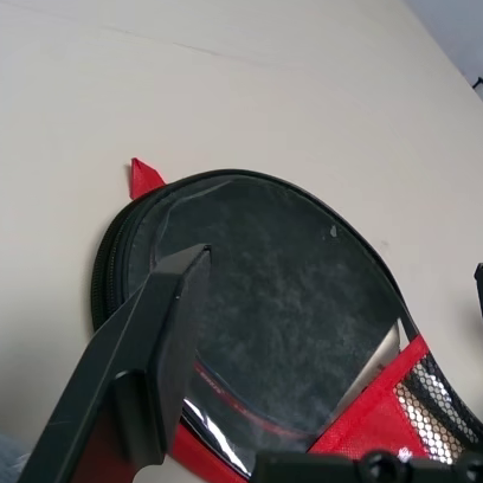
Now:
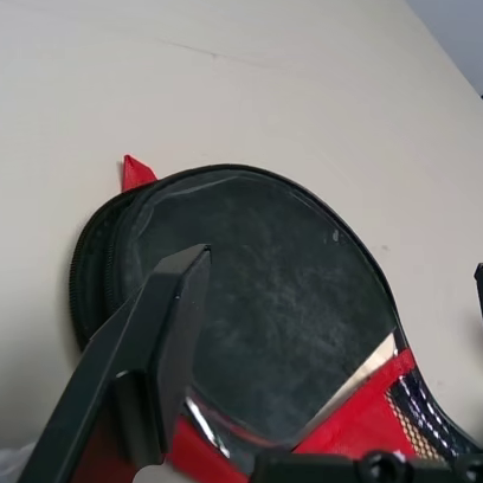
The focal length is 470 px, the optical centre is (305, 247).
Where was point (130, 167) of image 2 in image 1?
[138, 170]
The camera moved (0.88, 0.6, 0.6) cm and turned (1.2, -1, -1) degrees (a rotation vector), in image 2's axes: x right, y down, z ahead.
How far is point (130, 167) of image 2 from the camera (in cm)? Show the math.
Match in image 1: (138, 170)
Lens distortion: small
Corrected for the turn = (138, 170) rotated by (-1.2, 1, 1) degrees = (149, 178)
Parallax in x = 149 - 130 = 19 px
Pixels from centre = 149 - 305 = -156 px
Depth = (focal length * move right - pixels from centre * move ahead) / parallax = (470 * 0.88 - (-156) * 0.6) / 19 = (413.6 - (-93.6)) / 19 = 507.2 / 19 = 26.7 cm
